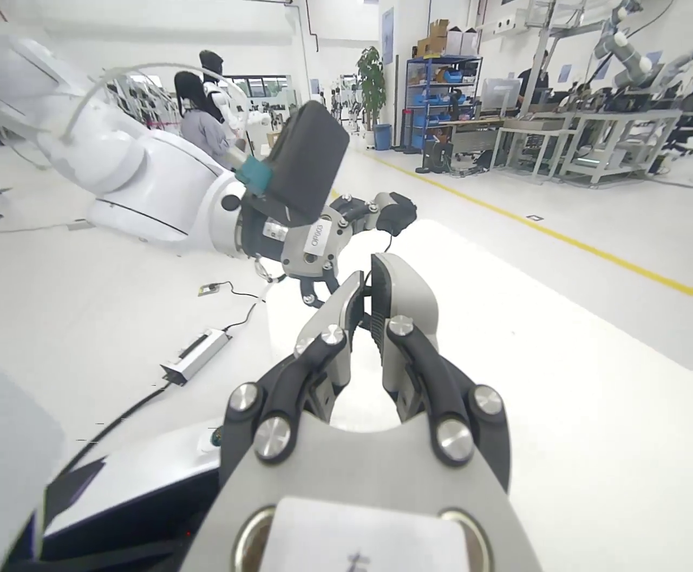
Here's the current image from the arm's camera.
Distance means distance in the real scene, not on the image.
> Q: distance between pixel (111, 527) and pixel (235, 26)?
roughly 780 centimetres
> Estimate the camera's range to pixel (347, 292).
roughly 11 centimetres
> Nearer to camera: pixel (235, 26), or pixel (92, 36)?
pixel (92, 36)
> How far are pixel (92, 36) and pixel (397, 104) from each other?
roughly 556 centimetres
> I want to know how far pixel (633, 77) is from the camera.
roughly 262 centimetres
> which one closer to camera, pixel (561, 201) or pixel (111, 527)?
pixel (111, 527)
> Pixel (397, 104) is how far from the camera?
roughly 458 centimetres
